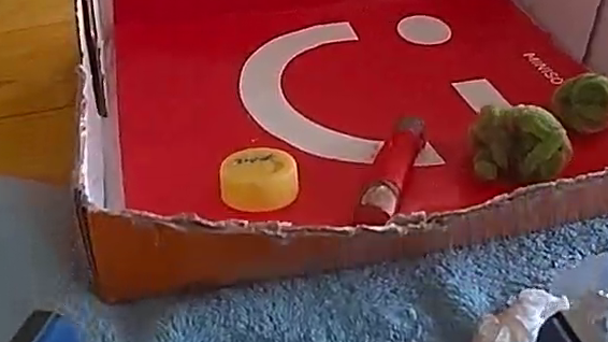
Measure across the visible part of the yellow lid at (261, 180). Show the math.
Actual size ~ 2.9 cm
Edges: (219, 180), (298, 180)
Apparent size = 298 - 219 = 79 px
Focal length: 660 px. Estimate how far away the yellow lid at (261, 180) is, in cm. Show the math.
Depth = focal length * actual size / apparent size = 660 * 2.9 / 79 = 24.2 cm
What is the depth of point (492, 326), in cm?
19.1
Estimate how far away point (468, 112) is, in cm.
31.5
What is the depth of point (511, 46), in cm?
37.2
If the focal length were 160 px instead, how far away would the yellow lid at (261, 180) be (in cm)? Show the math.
Depth = focal length * actual size / apparent size = 160 * 2.9 / 79 = 5.9 cm
